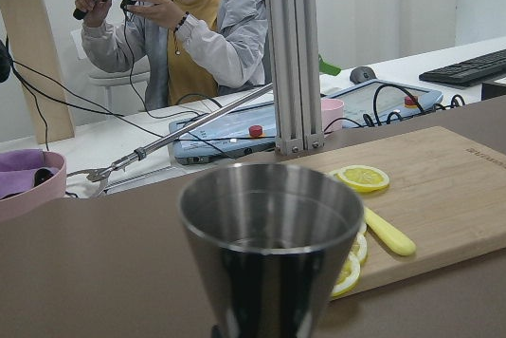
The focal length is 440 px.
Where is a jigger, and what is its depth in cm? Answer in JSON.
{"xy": [272, 228], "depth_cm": 12.9}
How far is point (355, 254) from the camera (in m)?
0.384
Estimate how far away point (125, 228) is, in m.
0.515
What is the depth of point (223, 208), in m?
0.129
